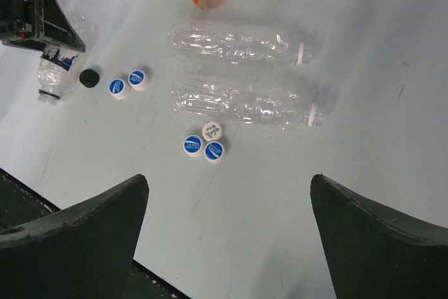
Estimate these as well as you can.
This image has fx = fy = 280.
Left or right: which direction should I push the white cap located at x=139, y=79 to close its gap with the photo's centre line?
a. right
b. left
a

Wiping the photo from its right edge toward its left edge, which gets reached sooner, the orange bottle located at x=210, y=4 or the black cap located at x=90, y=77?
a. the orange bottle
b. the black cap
a

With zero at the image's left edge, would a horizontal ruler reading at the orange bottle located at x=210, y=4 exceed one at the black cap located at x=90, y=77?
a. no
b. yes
b

